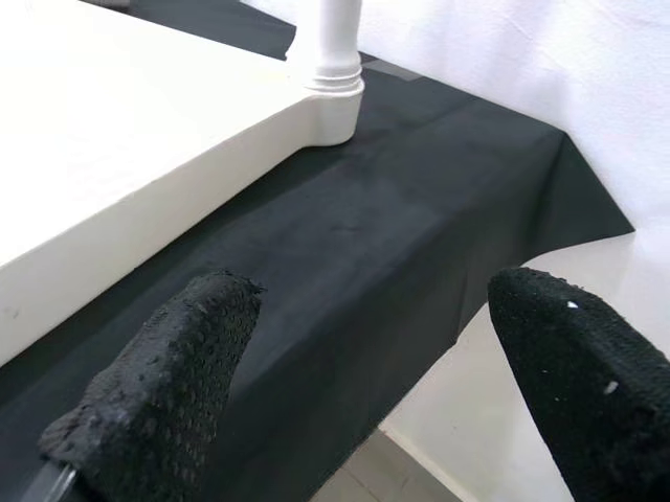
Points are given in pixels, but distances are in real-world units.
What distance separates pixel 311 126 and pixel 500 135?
0.177m

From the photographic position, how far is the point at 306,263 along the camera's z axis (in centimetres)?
21.9

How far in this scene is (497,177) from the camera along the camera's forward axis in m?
0.324

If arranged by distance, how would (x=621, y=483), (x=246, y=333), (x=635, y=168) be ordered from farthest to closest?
(x=635, y=168) → (x=246, y=333) → (x=621, y=483)

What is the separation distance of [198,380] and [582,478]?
6.4cm

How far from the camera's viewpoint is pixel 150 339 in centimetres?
6.6

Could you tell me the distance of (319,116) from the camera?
0.949ft

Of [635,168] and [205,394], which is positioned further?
[635,168]

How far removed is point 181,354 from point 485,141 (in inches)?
13.49

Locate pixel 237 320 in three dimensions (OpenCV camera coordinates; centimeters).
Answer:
(-2.1, 1.5, 8.9)

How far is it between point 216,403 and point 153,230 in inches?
5.70

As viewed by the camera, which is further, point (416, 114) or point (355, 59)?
point (416, 114)

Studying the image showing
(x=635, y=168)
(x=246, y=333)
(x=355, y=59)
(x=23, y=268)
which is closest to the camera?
(x=246, y=333)

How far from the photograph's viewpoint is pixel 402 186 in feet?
0.946

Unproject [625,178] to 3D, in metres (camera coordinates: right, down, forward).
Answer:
(0.252, -0.064, 0.377)

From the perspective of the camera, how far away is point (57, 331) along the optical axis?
0.167m

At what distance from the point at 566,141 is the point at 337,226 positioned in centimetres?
26.4

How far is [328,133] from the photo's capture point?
300mm

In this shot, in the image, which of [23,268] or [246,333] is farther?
[23,268]

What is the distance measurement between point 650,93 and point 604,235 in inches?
4.93

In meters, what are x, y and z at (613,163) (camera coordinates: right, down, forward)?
(0.243, -0.077, 0.378)

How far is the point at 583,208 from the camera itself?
0.396 m

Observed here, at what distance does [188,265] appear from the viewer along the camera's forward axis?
0.204 meters
